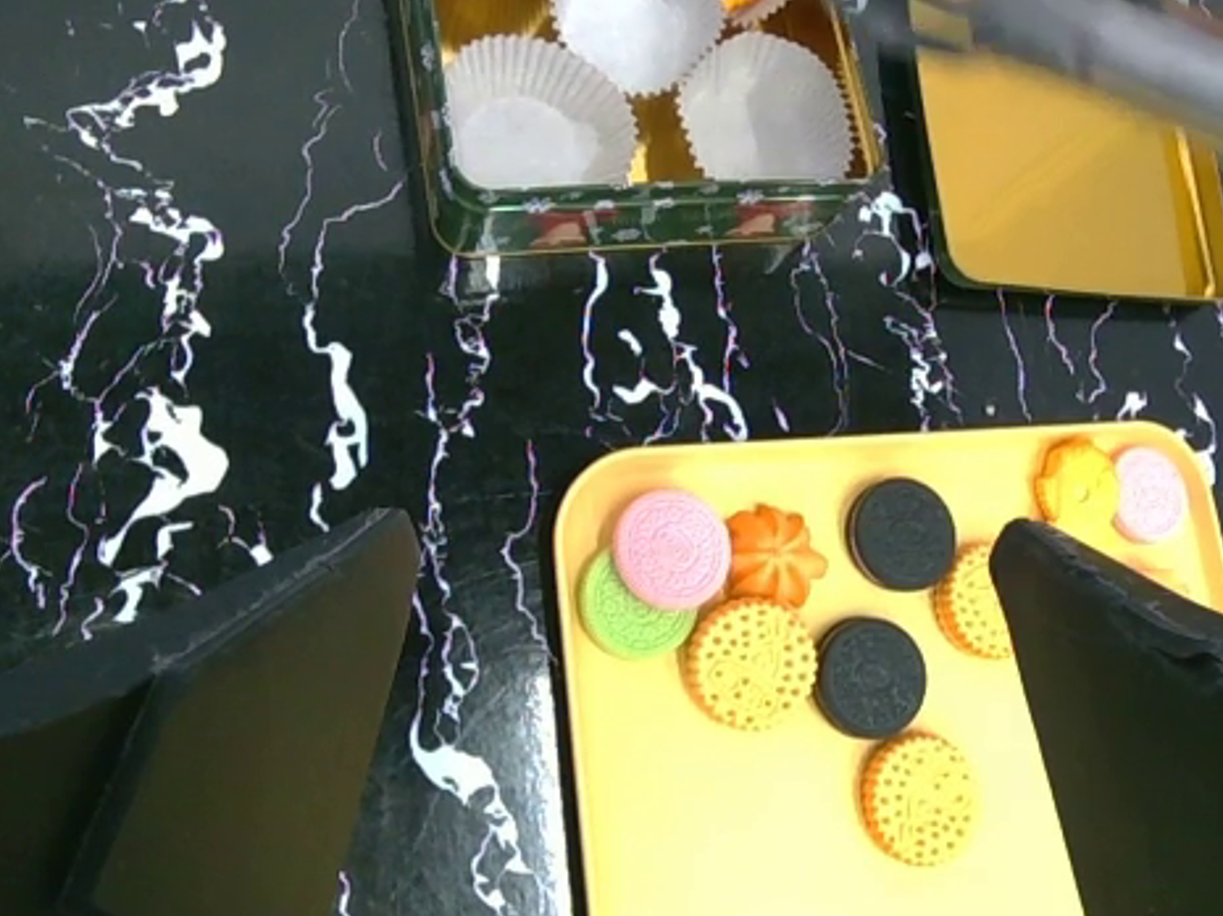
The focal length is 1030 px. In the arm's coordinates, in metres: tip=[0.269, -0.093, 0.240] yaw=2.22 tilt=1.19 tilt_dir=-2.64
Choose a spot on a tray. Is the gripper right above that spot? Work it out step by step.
Tray: at (748, 912)
Spot straight below the gripper: (482, 646)
Error right in the picture ≈ 0.099 m
Error up in the picture ≈ -0.089 m
Picture right, in the arm's axes = (cos(yaw), sin(yaw)) = (cos(2.22), sin(2.22)) = (-0.605, 0.797)
Picture up, in the arm's axes = (-sin(yaw), cos(yaw)) = (-0.797, -0.605)
Move = error right × picture right + error up × picture up = 0.099 × (-0.605, 0.797) + (-0.089) × (-0.797, -0.605) = (0.011, 0.133) m
New position = tip + move = (0.269, -0.093) + (0.011, 0.133) = (0.280, 0.040) m
Distance to move = √(0.011² + 0.133²) = 0.133 m
Lined up (within 0.02 m)? 0.133 ≥ 0.02, so no
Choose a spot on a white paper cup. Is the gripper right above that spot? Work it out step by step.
White paper cup: at (637, 6)
Spot straight below the gripper: (482, 646)
Error right in the picture ≈ 0.038 m
Error up in the picture ≈ 0.252 m
Picture right, in the arm's axes = (cos(yaw), sin(yaw)) = (cos(2.22), sin(2.22)) = (-0.605, 0.797)
Picture up, in the arm's axes = (-sin(yaw), cos(yaw)) = (-0.797, -0.605)
Move = error right × picture right + error up × picture up = 0.038 × (-0.605, 0.797) + 0.252 × (-0.797, -0.605) = (-0.224, -0.122) m
New position = tip + move = (0.269, -0.093) + (-0.224, -0.122) = (0.045, -0.215) m
Distance to move = √((-0.224)² + (-0.122)²) = 0.255 m
Lined up (within 0.02 m)? 0.255 ≥ 0.02, so no
